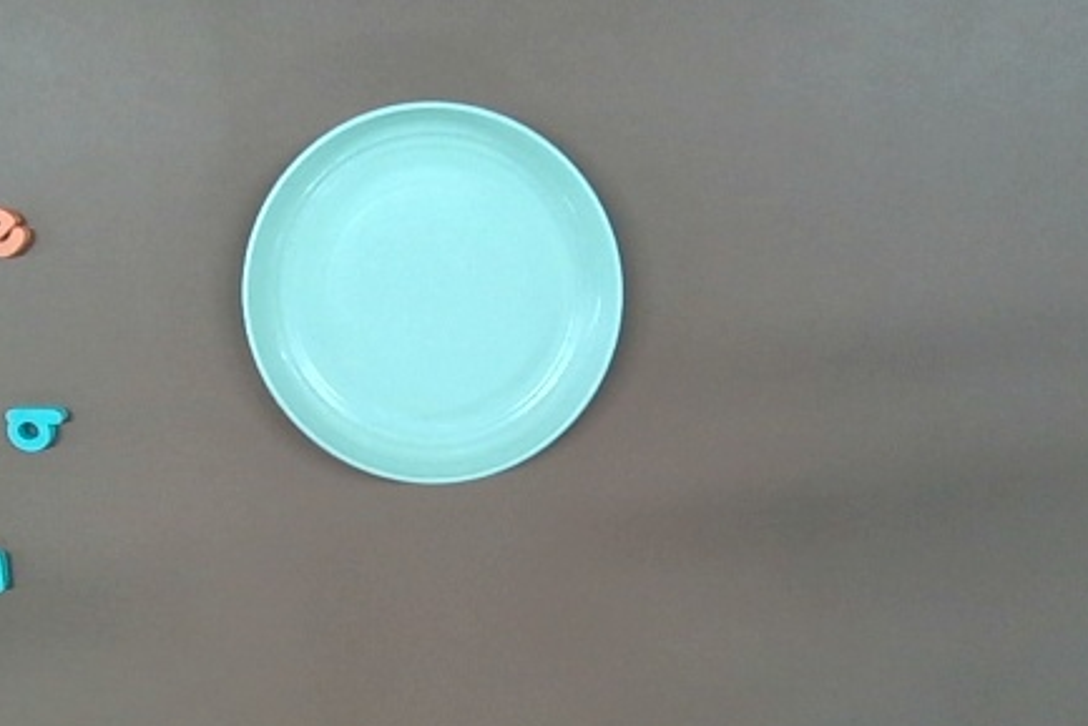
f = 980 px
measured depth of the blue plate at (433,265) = 0.525 metres
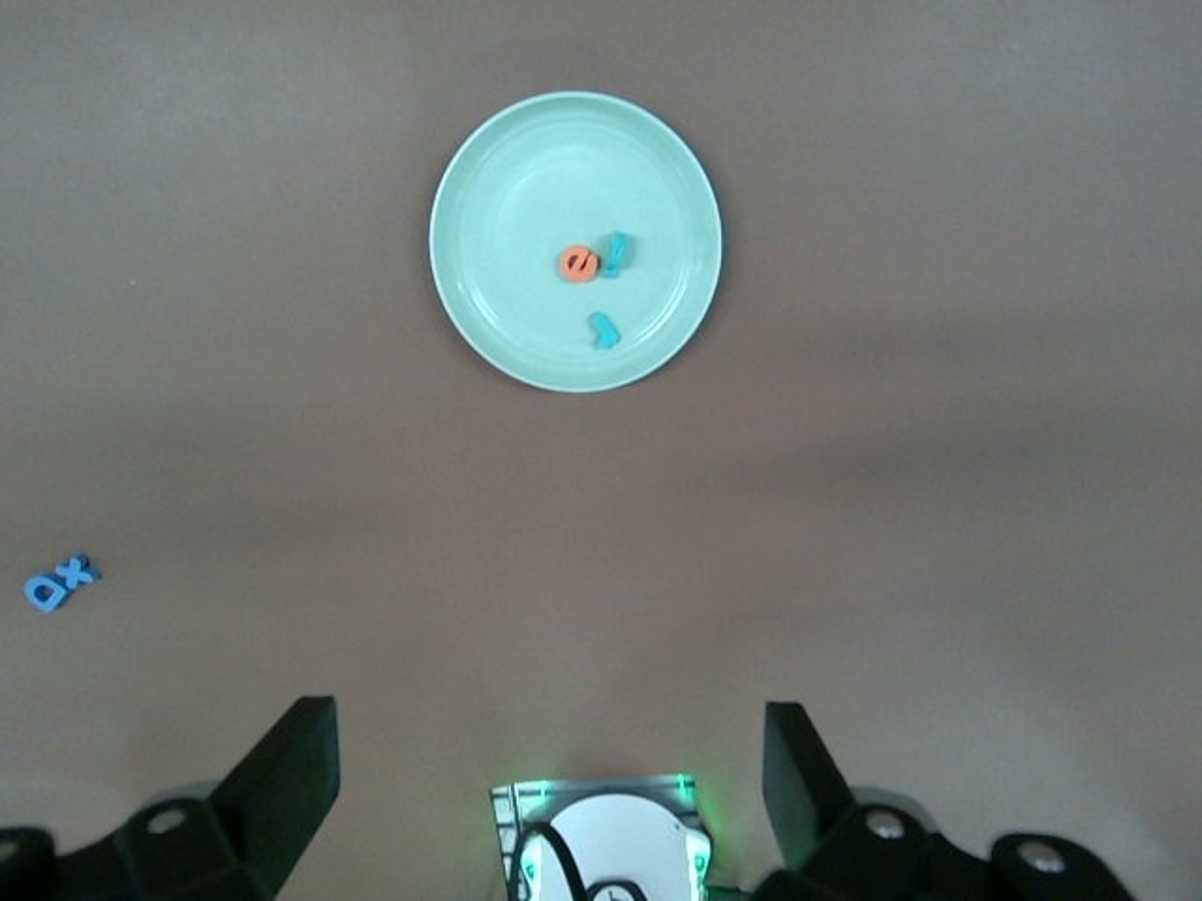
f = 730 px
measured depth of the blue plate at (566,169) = 0.496 metres
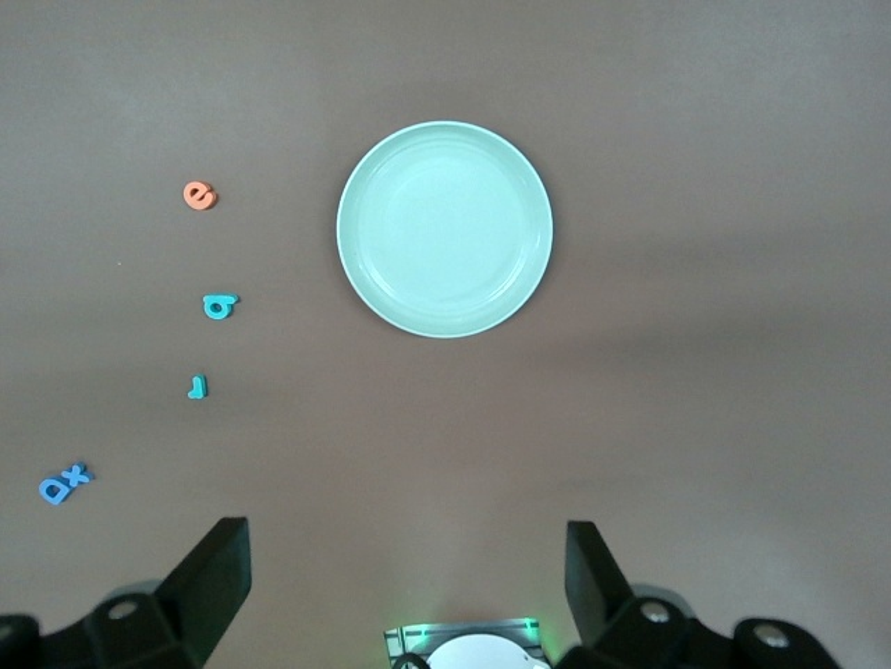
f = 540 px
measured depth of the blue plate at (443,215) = 0.513 metres
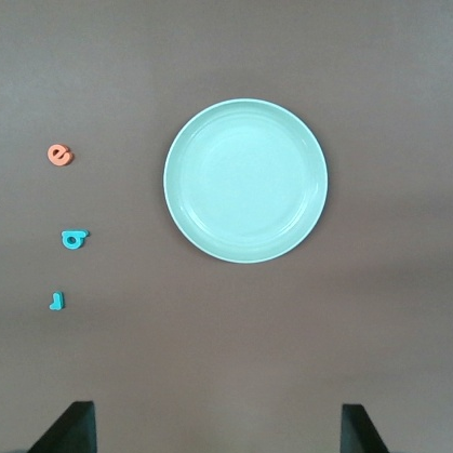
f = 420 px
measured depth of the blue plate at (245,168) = 0.524 metres
